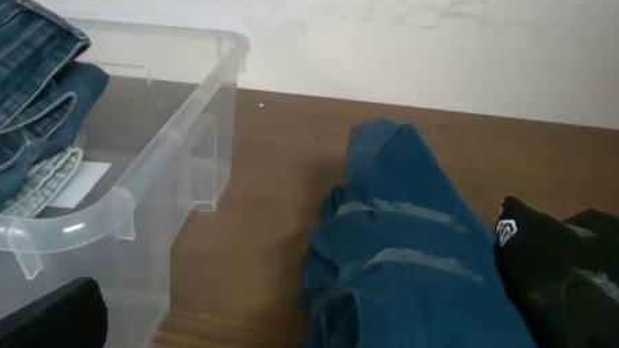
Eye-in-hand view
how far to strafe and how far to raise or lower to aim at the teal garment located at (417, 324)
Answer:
right: 46 millimeters, down: 88 millimeters
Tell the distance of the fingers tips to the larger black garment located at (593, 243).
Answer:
approx. 287 millimeters
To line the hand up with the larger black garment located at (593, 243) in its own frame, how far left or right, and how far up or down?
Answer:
right: 192 millimeters, down: 121 millimeters
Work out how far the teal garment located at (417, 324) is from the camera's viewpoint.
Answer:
approx. 200 millimeters
